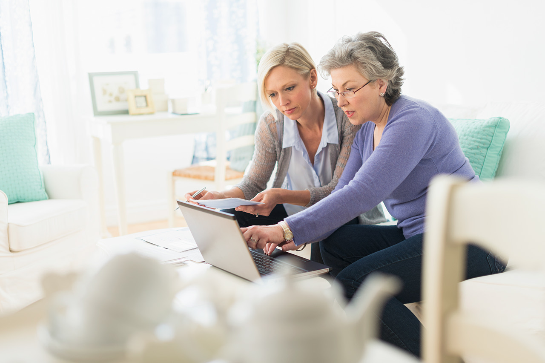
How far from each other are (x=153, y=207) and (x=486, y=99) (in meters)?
2.52

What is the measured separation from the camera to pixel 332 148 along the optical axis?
70.9 inches

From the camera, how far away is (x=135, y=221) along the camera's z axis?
3.69 metres

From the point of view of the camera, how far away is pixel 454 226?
2.07 ft

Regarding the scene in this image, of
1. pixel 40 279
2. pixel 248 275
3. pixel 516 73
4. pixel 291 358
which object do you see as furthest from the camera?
pixel 516 73

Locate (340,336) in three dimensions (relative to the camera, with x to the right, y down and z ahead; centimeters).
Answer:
(6, 13, 41)

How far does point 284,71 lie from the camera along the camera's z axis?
1729 millimetres

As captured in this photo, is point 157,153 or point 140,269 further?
point 157,153

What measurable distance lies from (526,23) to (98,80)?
2.41 metres

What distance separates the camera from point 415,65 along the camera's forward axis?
263cm

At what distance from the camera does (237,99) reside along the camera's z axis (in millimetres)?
2855

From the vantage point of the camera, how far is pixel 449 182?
62 cm

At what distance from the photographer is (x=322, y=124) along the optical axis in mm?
1854

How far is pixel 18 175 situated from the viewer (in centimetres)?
236

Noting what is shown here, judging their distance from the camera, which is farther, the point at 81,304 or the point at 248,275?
the point at 248,275

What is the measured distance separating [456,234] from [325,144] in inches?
46.5

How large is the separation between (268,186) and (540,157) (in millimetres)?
1434

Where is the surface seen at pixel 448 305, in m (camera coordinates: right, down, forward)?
(0.24, 0.17, 0.64)

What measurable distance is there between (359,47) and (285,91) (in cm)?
37

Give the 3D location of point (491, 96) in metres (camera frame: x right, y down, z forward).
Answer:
(1.00, -0.39, 2.20)

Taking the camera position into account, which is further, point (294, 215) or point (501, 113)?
point (501, 113)

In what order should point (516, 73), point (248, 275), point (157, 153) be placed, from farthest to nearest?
point (157, 153) → point (516, 73) → point (248, 275)

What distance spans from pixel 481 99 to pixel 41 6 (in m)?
2.70
